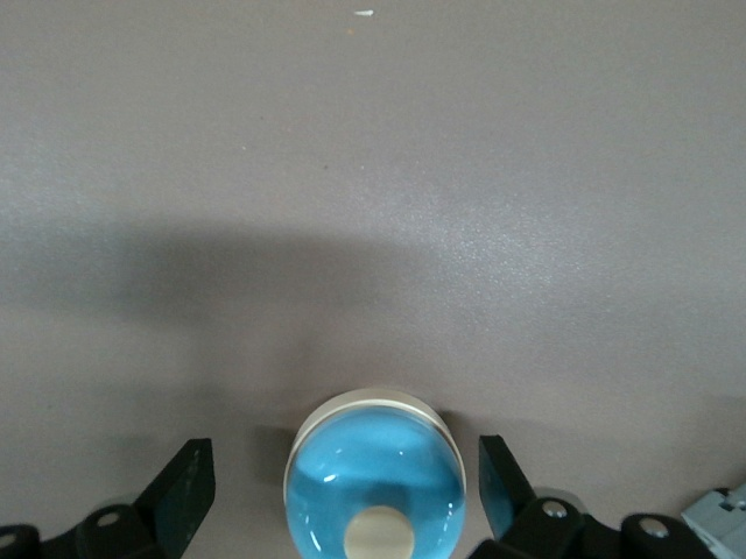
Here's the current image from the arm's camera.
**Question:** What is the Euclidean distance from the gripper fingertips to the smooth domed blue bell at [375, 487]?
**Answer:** Approximately 35 millimetres

